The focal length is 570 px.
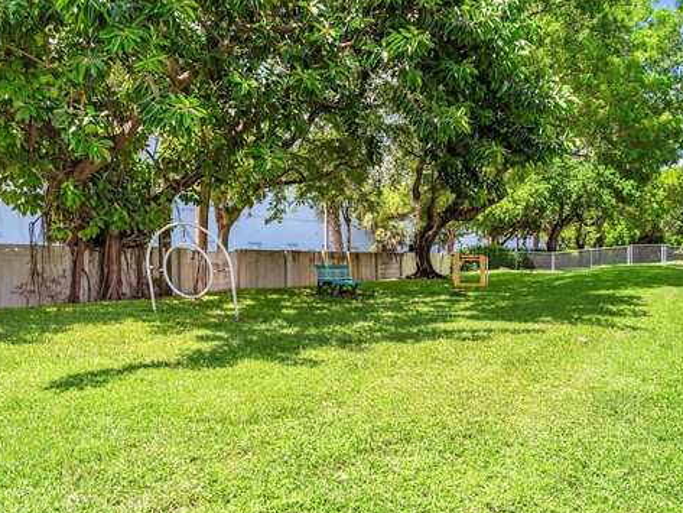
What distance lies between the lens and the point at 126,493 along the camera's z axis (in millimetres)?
2653

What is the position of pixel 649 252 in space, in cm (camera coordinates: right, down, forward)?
(1671, -24, 3100)

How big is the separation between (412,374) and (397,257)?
65.0 feet

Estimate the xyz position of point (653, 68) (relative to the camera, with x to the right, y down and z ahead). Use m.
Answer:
(9.67, -5.82, 17.65)

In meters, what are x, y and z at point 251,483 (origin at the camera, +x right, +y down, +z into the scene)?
(-0.43, 1.10, 2.76)

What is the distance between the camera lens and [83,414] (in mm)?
3781

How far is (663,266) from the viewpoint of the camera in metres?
24.6

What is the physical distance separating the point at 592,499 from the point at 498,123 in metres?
8.13

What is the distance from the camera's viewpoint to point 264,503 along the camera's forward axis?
101 inches

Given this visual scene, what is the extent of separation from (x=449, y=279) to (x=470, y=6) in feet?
41.2

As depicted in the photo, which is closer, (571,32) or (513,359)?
(513,359)

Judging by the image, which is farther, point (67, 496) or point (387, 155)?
point (387, 155)

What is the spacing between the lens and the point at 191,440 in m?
3.32

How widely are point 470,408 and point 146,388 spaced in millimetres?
2493

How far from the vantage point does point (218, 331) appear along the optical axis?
7.39m

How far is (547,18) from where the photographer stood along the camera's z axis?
15.3 meters

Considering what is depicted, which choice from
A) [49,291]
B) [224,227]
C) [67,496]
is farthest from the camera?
[224,227]

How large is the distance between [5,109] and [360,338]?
6.13 meters

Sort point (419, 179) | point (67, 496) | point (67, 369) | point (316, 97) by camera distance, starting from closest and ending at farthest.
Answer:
point (67, 496)
point (67, 369)
point (316, 97)
point (419, 179)

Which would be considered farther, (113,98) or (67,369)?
(113,98)

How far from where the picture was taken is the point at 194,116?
6.41 metres

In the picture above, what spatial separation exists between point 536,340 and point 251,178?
8.69 m

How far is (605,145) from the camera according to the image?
1651cm
